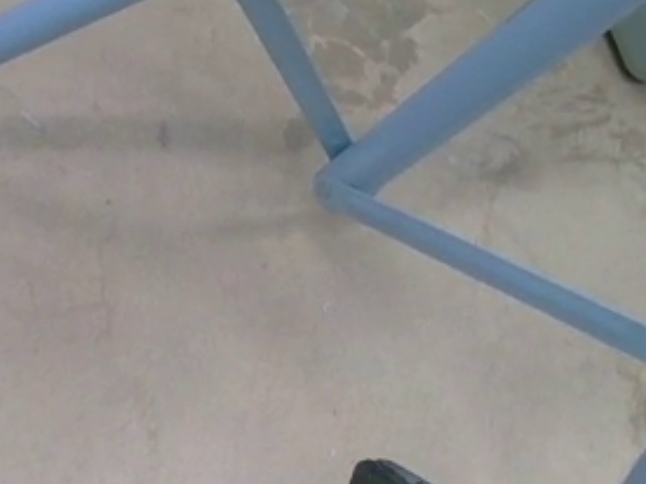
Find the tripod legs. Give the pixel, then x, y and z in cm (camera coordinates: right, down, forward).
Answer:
(73, 8), at (-6.7, -6.3, 26.8)

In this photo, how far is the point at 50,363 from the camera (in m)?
0.338

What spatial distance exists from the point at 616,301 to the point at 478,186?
8.2 cm

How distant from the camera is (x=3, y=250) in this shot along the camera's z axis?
343 millimetres

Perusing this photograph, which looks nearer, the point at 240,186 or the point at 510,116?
the point at 240,186

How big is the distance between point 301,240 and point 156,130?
7.2cm

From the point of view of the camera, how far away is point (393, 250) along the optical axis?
43.2cm

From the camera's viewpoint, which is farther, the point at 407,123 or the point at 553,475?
the point at 553,475

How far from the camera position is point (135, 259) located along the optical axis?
0.369m

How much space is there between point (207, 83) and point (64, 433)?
0.158 m

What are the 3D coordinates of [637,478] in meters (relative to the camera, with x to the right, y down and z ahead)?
(0.092, 0.072, 0.329)

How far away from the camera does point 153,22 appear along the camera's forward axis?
0.411 meters

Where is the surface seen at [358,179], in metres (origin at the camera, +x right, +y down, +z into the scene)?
(0.010, -0.022, 0.370)

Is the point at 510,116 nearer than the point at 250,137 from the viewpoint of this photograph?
No

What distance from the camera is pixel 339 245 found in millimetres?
420

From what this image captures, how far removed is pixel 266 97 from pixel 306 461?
150mm

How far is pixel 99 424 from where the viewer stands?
0.340 meters

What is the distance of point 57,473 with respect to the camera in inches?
12.84
